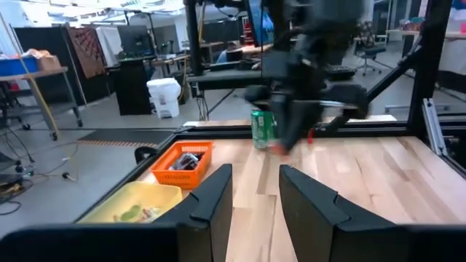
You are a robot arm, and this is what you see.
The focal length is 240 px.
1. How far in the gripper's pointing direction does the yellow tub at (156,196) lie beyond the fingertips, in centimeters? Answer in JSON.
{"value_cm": 28.9}
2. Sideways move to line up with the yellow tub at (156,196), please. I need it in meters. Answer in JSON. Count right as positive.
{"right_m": -0.164}
